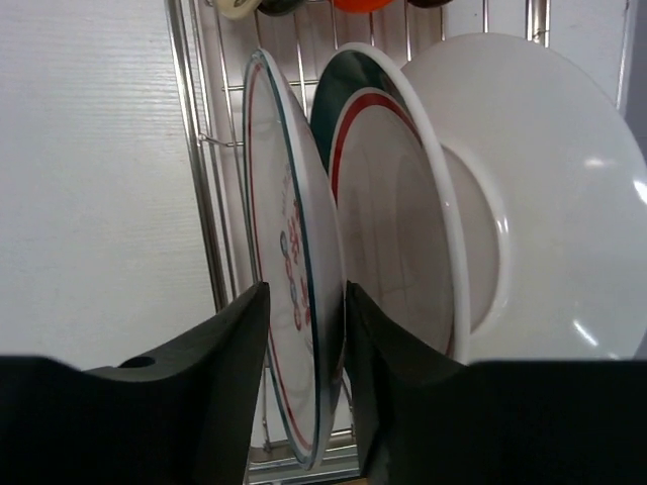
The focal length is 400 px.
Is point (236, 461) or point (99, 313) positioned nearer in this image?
point (236, 461)

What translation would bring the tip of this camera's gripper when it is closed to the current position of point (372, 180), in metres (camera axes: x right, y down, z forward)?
(0.034, -0.055, 0.073)

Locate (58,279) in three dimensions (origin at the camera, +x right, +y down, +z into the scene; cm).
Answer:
(-21.3, 2.5, 31.4)

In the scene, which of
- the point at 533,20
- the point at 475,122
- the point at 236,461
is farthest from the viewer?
the point at 533,20

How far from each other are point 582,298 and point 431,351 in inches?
3.81

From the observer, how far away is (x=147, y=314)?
1.085 feet

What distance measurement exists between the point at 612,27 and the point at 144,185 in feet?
1.376

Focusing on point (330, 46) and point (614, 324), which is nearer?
point (614, 324)

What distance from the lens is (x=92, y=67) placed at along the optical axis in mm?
288

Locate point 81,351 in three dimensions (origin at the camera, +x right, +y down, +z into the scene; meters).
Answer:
(-0.203, 0.086, 0.329)

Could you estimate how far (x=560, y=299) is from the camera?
0.152m

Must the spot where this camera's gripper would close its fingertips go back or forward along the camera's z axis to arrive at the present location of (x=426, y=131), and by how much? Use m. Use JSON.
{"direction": "back", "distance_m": 0.026}

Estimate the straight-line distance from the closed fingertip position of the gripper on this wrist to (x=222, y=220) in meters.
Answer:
0.193

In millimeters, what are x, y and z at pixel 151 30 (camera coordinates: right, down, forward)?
(-127, -161, 289)

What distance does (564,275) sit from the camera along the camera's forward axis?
0.149 meters

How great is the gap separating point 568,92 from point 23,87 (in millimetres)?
343

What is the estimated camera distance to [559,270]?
149 mm

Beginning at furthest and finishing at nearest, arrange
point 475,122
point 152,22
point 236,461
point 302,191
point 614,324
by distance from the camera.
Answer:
point 152,22 > point 475,122 > point 614,324 > point 302,191 > point 236,461

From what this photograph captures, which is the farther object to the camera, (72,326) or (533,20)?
(72,326)

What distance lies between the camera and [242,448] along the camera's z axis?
9.4cm

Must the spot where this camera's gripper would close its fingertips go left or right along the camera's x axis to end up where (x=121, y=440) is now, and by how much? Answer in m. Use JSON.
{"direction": "left", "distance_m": 0.017}

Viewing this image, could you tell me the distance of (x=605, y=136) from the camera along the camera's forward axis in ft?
0.439

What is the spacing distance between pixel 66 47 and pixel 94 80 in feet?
0.089

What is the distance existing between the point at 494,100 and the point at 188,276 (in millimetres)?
262

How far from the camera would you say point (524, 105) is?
152mm

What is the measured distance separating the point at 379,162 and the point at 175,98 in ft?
0.597

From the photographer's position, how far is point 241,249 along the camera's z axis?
0.330 metres
